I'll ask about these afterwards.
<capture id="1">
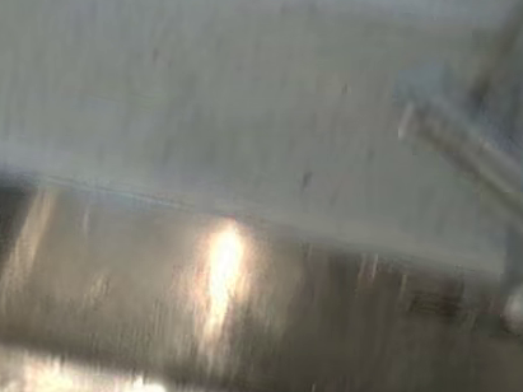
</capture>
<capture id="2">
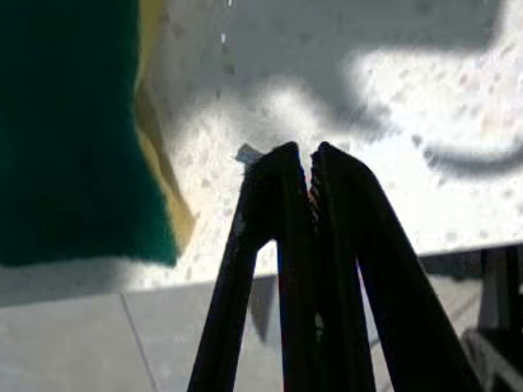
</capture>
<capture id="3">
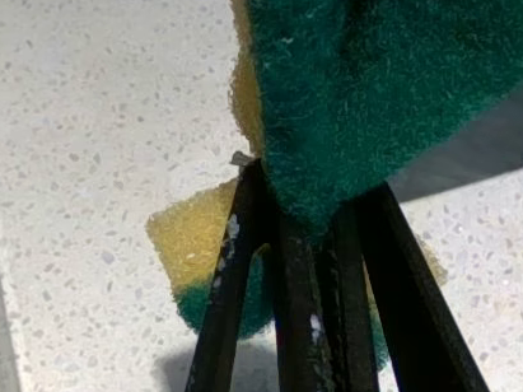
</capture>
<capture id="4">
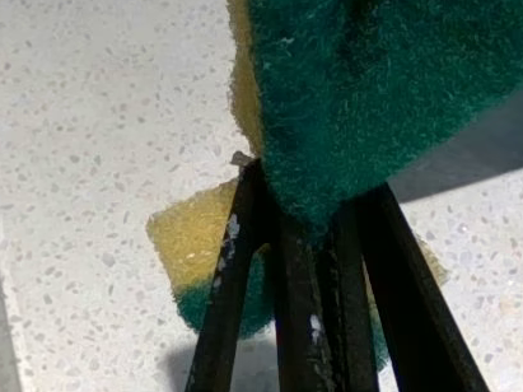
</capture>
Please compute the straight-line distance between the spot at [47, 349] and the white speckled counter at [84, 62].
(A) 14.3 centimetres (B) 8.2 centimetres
A
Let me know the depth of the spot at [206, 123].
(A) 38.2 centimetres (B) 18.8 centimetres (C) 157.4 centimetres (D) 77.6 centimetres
A
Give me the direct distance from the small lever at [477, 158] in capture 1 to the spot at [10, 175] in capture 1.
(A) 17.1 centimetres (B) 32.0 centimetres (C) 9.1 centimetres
A
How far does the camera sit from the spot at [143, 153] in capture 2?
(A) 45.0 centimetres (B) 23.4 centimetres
B
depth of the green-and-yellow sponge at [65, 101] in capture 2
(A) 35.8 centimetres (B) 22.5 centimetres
B
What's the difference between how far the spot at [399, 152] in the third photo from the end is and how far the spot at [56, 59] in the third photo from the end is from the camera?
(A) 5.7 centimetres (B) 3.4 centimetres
B
